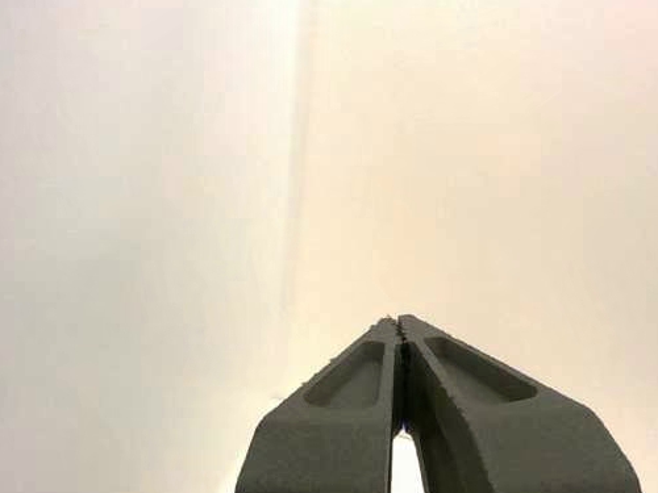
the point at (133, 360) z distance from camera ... 16.4 inches.
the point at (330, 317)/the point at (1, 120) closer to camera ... The point at (1, 120).
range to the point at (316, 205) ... 25.8 inches.
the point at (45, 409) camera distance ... 13.3 inches.
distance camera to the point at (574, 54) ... 19.4 inches.
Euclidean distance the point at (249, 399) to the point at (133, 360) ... 11.6 inches.
